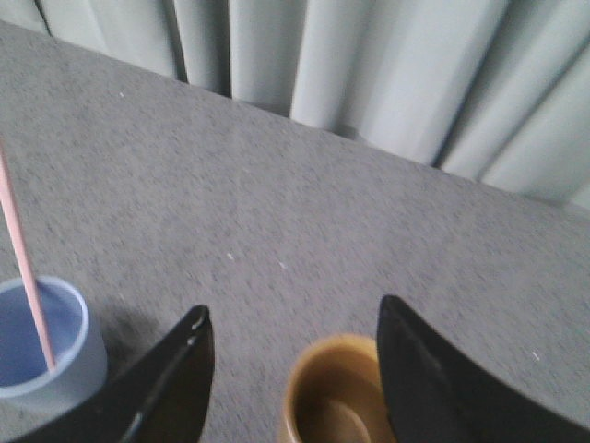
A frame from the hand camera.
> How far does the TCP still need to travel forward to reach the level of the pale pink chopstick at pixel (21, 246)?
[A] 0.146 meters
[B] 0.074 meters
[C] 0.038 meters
A
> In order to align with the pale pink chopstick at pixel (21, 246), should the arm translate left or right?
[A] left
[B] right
A
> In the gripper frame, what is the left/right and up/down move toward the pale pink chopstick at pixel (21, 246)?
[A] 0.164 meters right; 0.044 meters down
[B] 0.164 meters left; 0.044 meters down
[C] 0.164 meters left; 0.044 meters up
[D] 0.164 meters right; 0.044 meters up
B
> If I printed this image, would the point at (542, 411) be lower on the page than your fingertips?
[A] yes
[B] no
A
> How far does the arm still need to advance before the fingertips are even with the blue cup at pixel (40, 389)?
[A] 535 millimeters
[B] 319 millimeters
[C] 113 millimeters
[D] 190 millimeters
C
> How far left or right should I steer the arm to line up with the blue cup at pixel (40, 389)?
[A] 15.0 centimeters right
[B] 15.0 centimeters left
B
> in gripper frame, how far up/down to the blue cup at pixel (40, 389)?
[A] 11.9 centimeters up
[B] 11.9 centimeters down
B
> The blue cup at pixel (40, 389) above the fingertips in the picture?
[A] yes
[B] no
B
